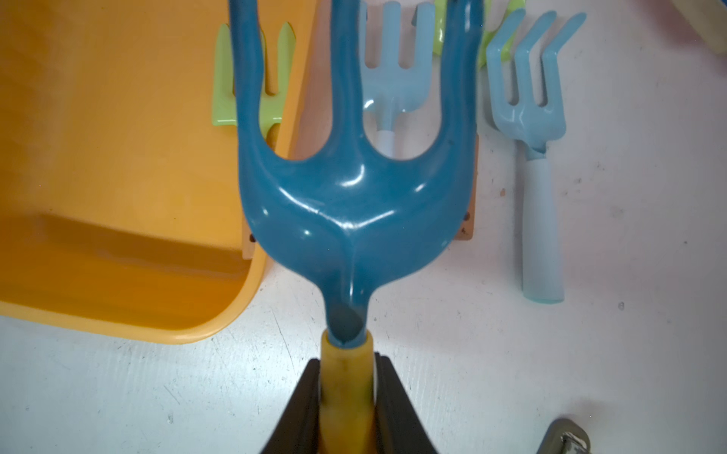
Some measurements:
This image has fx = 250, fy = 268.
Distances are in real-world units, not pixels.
Q: I want to know how far point (x=75, y=436) is from point (x=526, y=101). No need to be exact.
A: 451 millimetres
Q: At what distance from the camera does point (x=612, y=39) appear? No need to be exact.
A: 220 millimetres
Q: what is distance of point (x=61, y=255) to the camera
No need to be exact.
A: 202 millimetres
